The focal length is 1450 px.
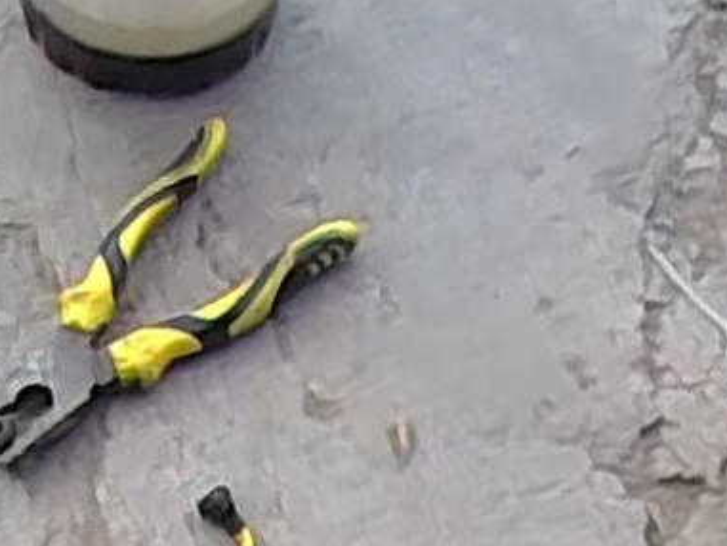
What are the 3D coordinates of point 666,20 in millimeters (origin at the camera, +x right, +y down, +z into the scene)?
(154, -130, 779)

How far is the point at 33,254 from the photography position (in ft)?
2.146

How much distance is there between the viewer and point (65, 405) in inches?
23.76

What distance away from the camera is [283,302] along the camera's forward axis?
0.654 meters

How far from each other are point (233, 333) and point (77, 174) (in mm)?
115

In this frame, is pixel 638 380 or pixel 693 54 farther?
pixel 693 54

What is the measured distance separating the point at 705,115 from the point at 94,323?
0.328m

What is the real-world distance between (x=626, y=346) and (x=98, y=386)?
241 mm

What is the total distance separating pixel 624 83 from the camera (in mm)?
750

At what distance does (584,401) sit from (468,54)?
7.59 inches

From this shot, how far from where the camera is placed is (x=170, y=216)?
661 mm

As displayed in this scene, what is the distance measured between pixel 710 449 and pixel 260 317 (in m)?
0.205

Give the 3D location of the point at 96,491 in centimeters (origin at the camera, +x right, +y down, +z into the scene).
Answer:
(-11.2, 9.2, 60.0)

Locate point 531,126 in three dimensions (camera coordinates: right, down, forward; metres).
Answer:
(0.080, -0.071, 0.726)

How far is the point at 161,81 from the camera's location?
27.38 inches

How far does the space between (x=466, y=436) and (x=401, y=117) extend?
0.551 ft

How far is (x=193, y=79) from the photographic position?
701 mm

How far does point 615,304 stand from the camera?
2.256 ft

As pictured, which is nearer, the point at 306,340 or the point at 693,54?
the point at 306,340

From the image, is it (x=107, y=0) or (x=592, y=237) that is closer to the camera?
(x=107, y=0)

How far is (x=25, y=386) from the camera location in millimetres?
601
